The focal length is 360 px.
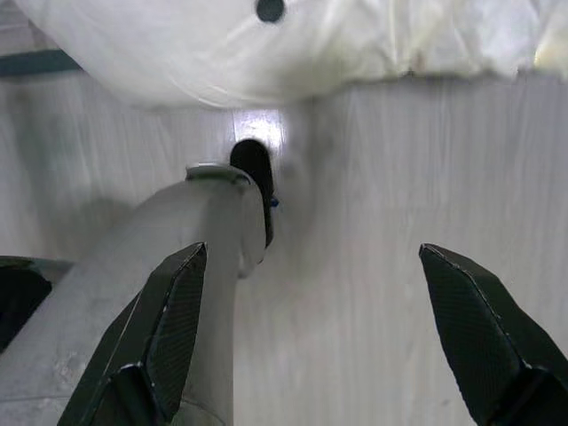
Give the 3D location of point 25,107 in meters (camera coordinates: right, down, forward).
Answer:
(-0.453, -0.179, 0.638)

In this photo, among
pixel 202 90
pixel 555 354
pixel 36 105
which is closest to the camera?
pixel 555 354

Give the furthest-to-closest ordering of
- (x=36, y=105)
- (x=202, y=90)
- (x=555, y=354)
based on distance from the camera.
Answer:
(x=36, y=105)
(x=202, y=90)
(x=555, y=354)

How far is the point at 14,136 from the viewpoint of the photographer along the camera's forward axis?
65.2cm

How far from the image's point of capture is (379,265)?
71.6 centimetres

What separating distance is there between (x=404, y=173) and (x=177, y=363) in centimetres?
64.1

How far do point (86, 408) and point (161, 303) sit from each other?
2.3 cm

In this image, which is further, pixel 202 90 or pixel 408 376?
pixel 408 376

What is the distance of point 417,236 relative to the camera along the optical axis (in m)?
0.699

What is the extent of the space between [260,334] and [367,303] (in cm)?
23.3

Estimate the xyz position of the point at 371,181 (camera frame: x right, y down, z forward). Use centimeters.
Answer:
(16.5, -5.1, 66.8)

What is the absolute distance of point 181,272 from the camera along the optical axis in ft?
0.300

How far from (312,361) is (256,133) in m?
0.497

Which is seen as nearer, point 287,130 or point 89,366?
point 89,366

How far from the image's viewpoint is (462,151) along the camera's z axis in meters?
0.656

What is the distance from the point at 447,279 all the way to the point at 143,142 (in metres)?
0.642

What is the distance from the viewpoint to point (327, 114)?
635 millimetres

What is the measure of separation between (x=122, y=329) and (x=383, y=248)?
0.674 metres

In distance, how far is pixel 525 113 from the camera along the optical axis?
0.639 metres

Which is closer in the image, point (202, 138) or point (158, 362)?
point (158, 362)

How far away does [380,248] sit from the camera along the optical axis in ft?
2.316

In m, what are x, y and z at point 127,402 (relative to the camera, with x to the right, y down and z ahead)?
(-0.030, 0.038, 0.071)

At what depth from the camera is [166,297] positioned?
8.2cm
